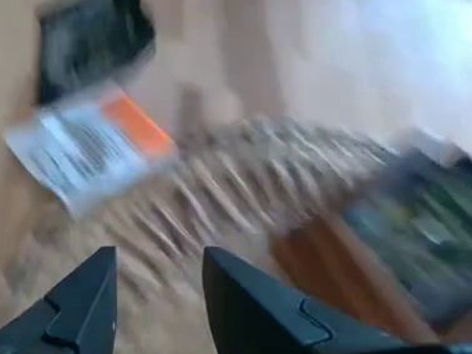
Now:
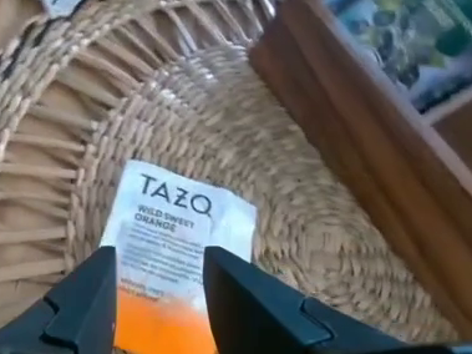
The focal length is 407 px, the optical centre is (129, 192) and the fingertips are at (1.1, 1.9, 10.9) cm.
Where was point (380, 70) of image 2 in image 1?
[396, 284]
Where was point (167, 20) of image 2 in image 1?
[187, 205]
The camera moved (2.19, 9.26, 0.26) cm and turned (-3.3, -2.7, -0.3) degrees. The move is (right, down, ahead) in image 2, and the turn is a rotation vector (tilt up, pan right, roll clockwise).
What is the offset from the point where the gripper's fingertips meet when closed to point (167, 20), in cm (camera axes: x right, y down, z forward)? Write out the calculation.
Same point in image 1: (187, 205)
Lens distortion: small
Corrected for the turn = (187, 205) rotated by (3.3, 2.7, 0.3) degrees = (207, 182)
Shift in y = 182 - 20 = 162 px
Pixels from centre = 182 - 192 = -10 px
Depth = (focal length * move down - pixels from centre * move ahead) / shift = (407 * 9.26 - (-10) * 0.26) / 162 = (3768.82 - (-2.6)) / 162 = 3771.42 / 162 = 23.3 cm
Right of the camera = (x - centre x) * depth / focal length = (167 - 129) * 23.3 / 407 = 2.2 cm
Down from the camera = (y - centre y) * depth / focal length = (20 - 192) * 23.3 / 407 = -9.8 cm
Offset = (right, down, depth) - fingertips = (2.2, -9.8, 23.3) - (1.1, 1.9, 10.9) = (1.1, -11.7, 12.4) cm
Between the fingers? no
